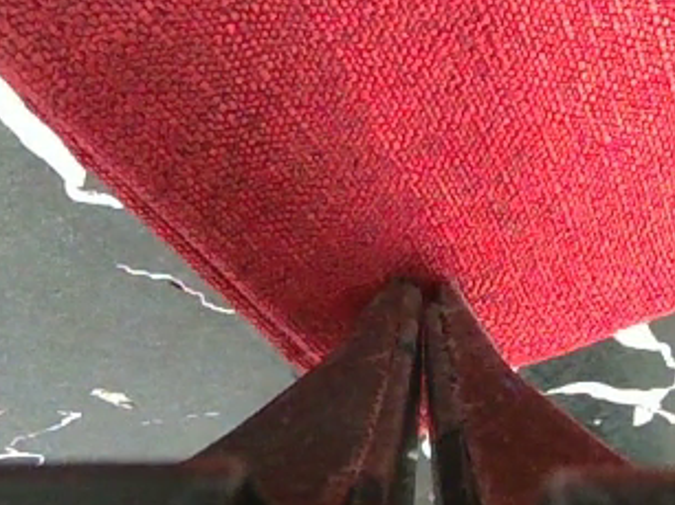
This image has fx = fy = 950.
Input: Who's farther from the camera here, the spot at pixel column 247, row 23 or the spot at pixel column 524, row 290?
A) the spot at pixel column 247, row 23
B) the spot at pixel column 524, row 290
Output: B
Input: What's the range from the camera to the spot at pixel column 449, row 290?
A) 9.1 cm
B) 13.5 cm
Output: B
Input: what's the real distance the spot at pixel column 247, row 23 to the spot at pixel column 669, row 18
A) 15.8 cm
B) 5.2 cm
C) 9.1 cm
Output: B
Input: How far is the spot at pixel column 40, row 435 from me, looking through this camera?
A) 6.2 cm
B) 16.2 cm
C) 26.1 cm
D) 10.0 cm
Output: B
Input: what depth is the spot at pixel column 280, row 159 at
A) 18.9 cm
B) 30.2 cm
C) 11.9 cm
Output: C
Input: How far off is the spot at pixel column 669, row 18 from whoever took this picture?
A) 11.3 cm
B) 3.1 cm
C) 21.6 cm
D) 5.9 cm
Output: A
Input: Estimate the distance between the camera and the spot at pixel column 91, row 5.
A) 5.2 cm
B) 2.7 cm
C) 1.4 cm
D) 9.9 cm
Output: D
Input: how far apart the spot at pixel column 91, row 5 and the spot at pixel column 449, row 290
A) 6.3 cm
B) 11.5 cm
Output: A
